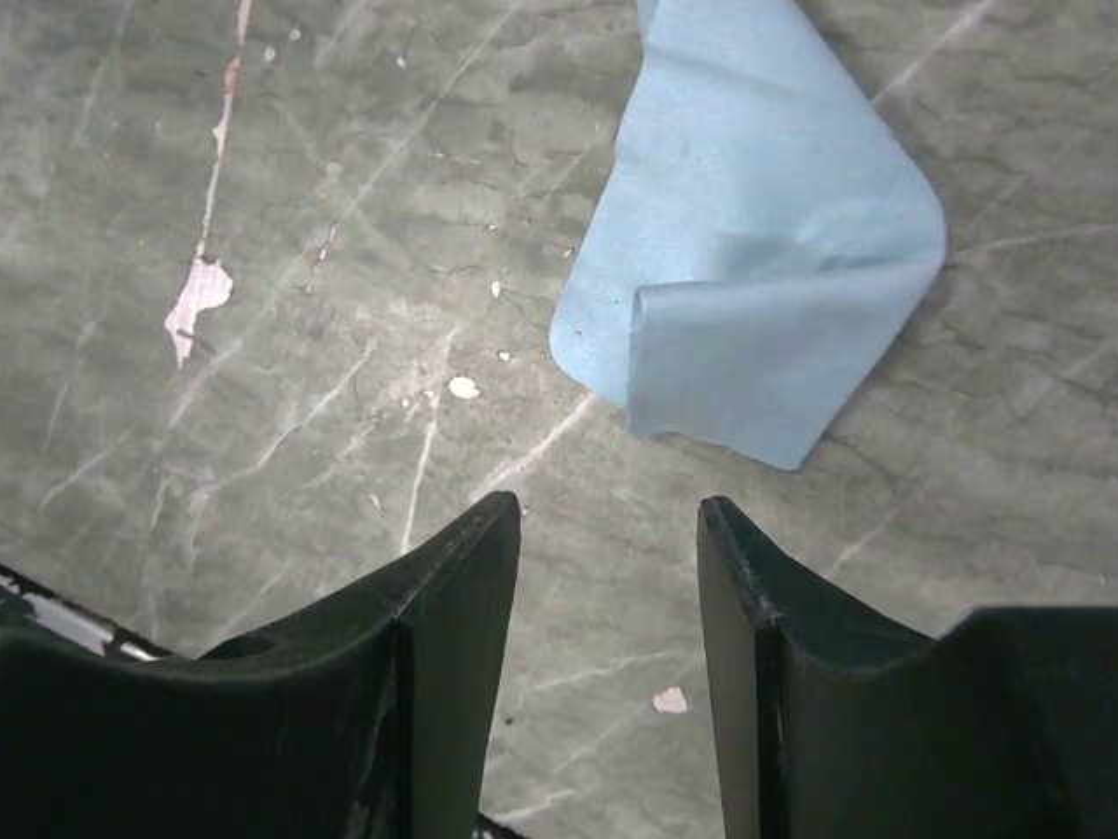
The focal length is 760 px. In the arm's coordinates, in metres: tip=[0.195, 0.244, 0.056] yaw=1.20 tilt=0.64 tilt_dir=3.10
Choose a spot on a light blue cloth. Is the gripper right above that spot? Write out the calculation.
Light blue cloth: pixel (764, 243)
Where the gripper would land: (661, 439)
Gap right in the picture ≈ 0.025 m
Gap up in the picture ≈ 0.049 m
Picture right, in the arm's axes = (cos(yaw), sin(yaw)) = (cos(1.20), sin(1.20)) = (0.362, 0.932)
Picture up, in the arm's axes = (-sin(yaw), cos(yaw)) = (-0.932, 0.362)
Move = gap right × picture right + gap up × picture up = 0.025 × (0.362, 0.932) + 0.049 × (-0.932, 0.362) = (-0.037, 0.041) m
New position = tip + move = (0.195, 0.244) + (-0.037, 0.041) = (0.158, 0.285) m
Distance to move = √((-0.037)² + 0.041²) = 0.055 m
Lined up (within 0.02 m)? 0.055 ≥ 0.02, so no
